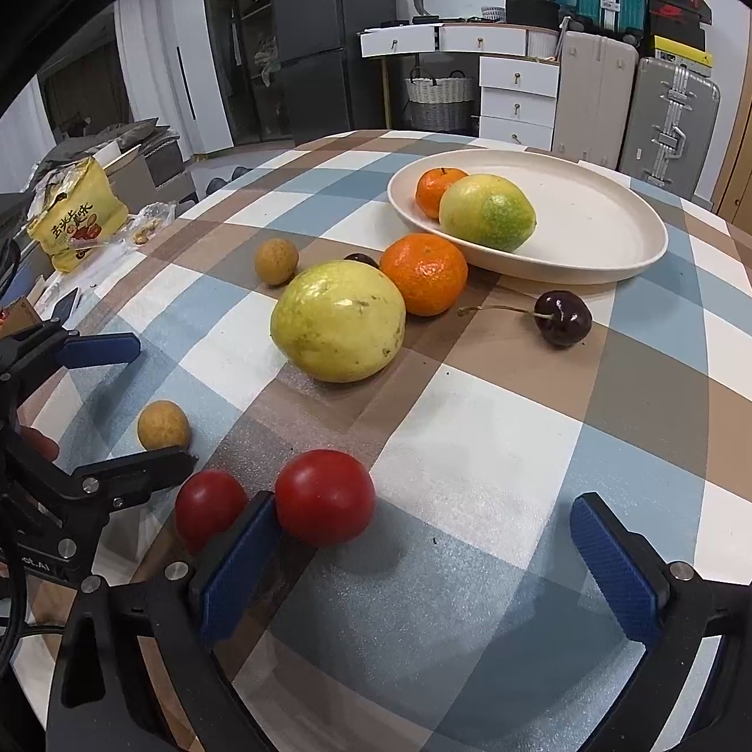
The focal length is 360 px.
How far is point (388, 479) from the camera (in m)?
0.140
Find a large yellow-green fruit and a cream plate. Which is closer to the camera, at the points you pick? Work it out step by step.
Large yellow-green fruit: pixel (338, 321), depth ≈ 12.9 cm
Cream plate: pixel (584, 231), depth ≈ 24.2 cm
Depths: 12.9 < 24.2
Closer to the camera: large yellow-green fruit
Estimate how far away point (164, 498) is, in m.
0.131
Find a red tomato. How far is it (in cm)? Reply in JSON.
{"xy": [324, 497], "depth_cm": 10.7}
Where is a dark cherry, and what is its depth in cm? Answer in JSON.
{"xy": [562, 318], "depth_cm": 16.2}
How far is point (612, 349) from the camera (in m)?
0.175
